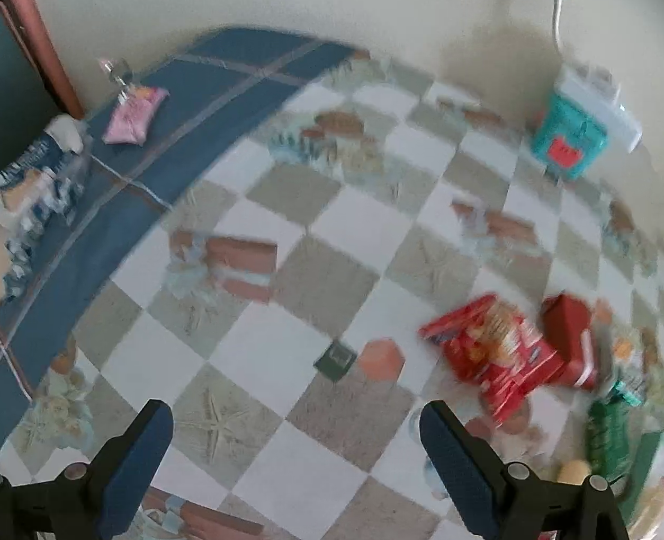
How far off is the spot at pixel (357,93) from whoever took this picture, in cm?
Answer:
35.1 cm
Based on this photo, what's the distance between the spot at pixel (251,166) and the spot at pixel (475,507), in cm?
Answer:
29.7 cm
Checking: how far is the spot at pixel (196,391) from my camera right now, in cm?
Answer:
19.5 cm
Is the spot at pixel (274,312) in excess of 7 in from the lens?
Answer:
yep
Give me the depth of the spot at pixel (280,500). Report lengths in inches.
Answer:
6.5 in
